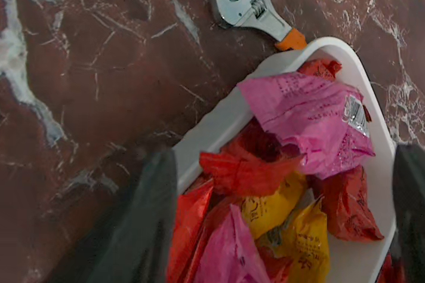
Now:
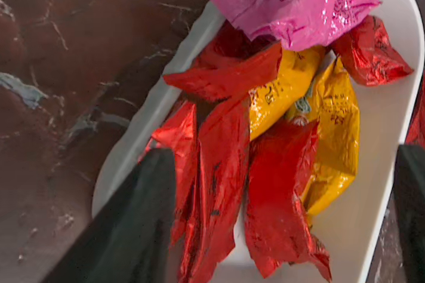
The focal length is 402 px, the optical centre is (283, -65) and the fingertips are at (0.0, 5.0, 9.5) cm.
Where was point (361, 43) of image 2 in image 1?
[349, 188]
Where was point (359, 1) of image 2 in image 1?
[358, 146]
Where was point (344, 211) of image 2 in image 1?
out of view
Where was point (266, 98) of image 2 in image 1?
[251, 213]
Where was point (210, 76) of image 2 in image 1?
[235, 167]
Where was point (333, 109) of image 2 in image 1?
[305, 251]
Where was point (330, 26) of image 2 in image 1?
[336, 159]
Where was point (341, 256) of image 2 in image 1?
out of view
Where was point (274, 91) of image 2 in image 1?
[259, 209]
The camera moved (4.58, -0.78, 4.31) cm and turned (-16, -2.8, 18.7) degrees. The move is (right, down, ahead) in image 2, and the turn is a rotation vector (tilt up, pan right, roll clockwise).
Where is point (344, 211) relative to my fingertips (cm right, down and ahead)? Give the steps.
In image 1: out of view, so can't triangulate
Depth by eye ≈ 26.6 cm
Right of the camera ≈ 4.1 cm
Down from the camera ≈ 17.1 cm
From the fingertips = (right, down, depth) - fingertips = (4.1, 17.1, 26.6) - (0.0, 5.0, 9.5) = (4.1, 12.1, 17.1) cm
If I closed now, would that point be between the fingertips? no
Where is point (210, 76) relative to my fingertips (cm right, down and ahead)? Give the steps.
In image 1: (235, 167)
Lens distortion: small
Corrected for the turn = (235, 167) rotated by (16, 2.8, -18.7) degrees = (310, 36)
Shift in x = 310 - 210 = 100 px
Pixels from centre = 310 - 283 = 27 px
Depth = (focal length · move right - pixels from centre · move ahead) / shift = (402 · 4.58 - 27 · 4.31) / 100 = (1841.16 - 116.37) / 100 = 1724.79 / 100 = 17.2 cm
Right of the camera ≈ -3.1 cm
Down from the camera ≈ 5.7 cm
From the fingertips = (right, down, depth) - fingertips = (-3.1, 5.7, 17.2) - (0.0, 5.0, 9.5) = (-3.1, 0.7, 7.7) cm
If I closed now, would that point be between the fingertips? no
